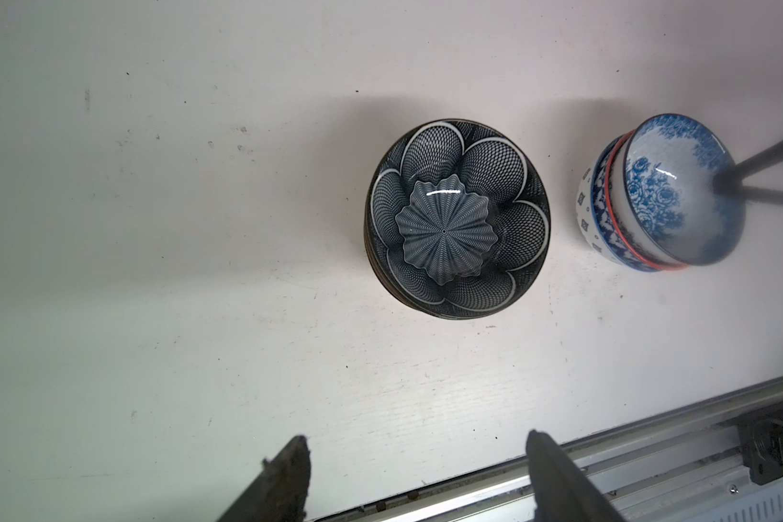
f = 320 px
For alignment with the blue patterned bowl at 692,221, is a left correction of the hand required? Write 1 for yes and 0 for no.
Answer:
0
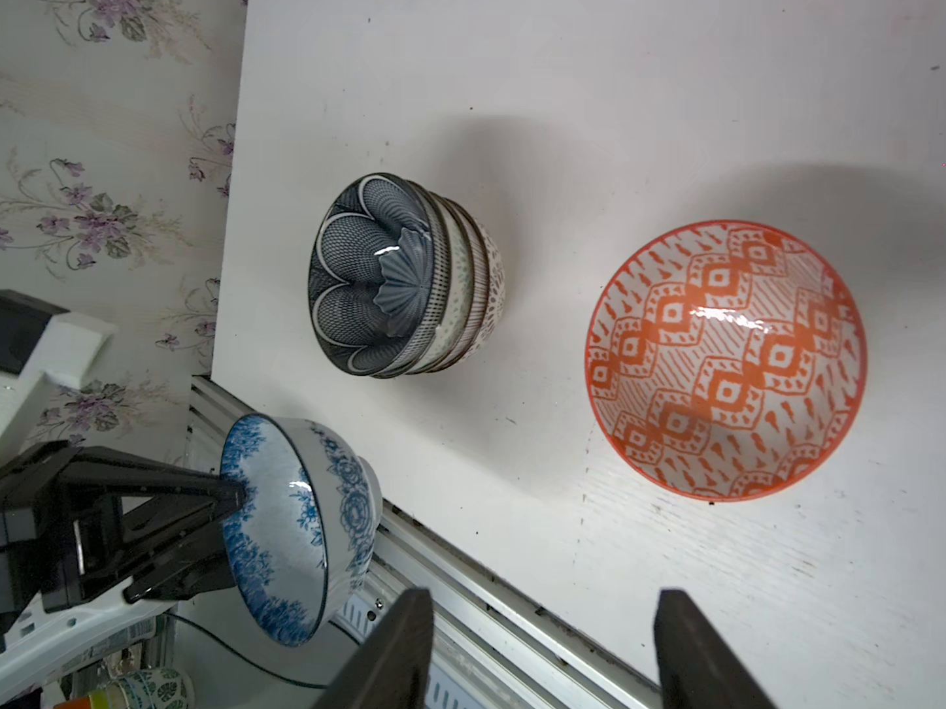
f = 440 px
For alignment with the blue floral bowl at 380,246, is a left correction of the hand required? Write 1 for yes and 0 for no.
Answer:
1
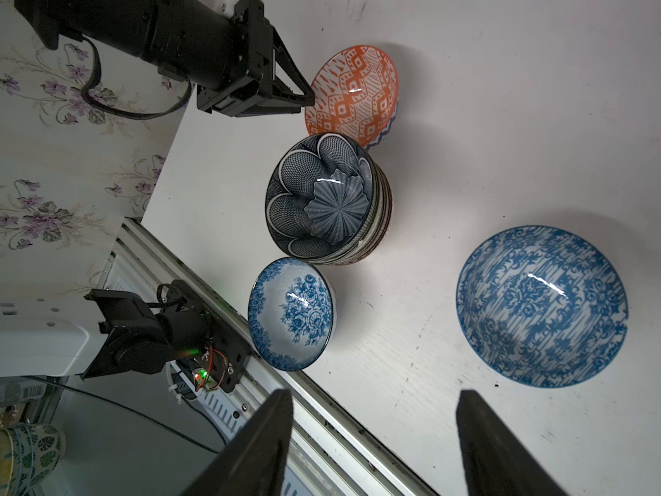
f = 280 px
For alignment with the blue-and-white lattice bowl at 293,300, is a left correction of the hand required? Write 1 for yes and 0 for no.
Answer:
1
